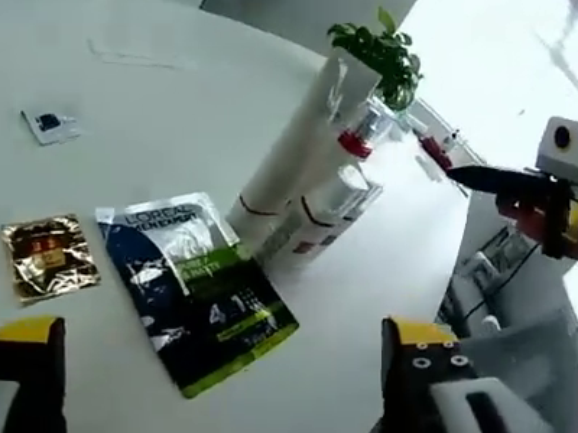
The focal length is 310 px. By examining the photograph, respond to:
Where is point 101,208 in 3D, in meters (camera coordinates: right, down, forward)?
(-0.149, -0.004, 0.212)

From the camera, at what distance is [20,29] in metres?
0.28

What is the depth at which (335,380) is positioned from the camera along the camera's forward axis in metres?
0.24

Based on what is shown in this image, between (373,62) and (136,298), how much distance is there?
1007mm

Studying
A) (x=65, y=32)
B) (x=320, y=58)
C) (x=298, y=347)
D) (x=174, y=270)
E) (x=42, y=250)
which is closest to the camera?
(x=42, y=250)

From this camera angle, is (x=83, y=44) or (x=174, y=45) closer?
(x=83, y=44)

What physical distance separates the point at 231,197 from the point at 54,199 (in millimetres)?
180

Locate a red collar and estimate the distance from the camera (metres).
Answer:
(351, 145), 0.251 metres

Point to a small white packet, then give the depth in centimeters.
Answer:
(49, 123), 22.4 centimeters

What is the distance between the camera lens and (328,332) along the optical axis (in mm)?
275

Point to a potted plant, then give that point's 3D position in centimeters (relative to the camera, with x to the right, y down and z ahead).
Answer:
[377, 58], at (32.4, -51.5, 90.6)

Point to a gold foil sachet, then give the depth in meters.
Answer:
(49,256), 0.160 meters

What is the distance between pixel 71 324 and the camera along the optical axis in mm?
148

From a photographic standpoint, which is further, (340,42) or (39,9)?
(340,42)

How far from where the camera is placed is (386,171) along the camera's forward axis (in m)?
0.72

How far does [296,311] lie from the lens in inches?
10.67

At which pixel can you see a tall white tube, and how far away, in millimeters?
(296, 146), 229 millimeters

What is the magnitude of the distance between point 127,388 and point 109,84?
360 mm

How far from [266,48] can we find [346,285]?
918 mm

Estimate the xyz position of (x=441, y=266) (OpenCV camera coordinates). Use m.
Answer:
(0.305, 0.102, 0.546)

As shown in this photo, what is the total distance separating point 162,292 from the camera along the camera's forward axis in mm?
201

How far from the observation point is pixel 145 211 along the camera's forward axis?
0.24 m

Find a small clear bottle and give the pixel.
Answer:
(325,217)
